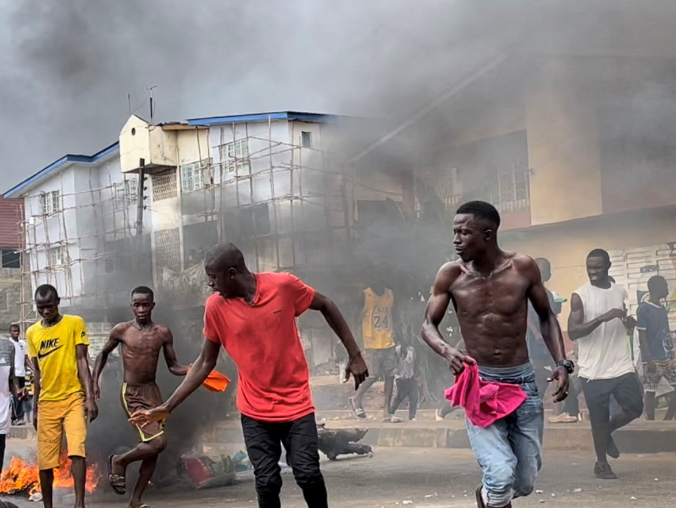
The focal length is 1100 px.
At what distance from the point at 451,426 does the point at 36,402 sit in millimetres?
6209

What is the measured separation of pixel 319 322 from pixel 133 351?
13.3 meters

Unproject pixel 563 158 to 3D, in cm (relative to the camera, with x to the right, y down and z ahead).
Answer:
(346, -146, 1725)

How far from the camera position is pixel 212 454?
1006 cm

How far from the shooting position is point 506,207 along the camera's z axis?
61.4 ft

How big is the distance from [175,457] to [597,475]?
135 inches

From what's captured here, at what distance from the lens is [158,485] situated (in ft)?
29.2

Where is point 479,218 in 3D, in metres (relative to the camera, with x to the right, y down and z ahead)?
(0.59, -0.15, 4.67)

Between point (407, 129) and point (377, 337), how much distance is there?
2.74 m

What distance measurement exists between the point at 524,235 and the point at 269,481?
14.7 m

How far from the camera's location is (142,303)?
784 centimetres

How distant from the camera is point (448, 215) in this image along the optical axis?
1476 cm

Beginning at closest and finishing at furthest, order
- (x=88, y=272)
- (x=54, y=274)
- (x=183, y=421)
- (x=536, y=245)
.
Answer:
(x=183, y=421)
(x=536, y=245)
(x=88, y=272)
(x=54, y=274)

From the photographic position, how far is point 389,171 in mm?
15048

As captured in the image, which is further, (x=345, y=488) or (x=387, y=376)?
(x=387, y=376)

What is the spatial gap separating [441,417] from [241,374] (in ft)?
30.7

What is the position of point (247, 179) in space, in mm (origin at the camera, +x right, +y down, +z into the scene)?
(-2047, -1673, 24915)

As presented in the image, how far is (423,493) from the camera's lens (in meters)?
8.15

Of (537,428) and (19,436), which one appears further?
(19,436)

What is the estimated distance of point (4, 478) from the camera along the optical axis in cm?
938

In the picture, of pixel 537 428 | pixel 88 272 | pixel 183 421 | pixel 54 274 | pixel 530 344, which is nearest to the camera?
pixel 537 428

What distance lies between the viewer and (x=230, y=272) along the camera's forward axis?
483 cm
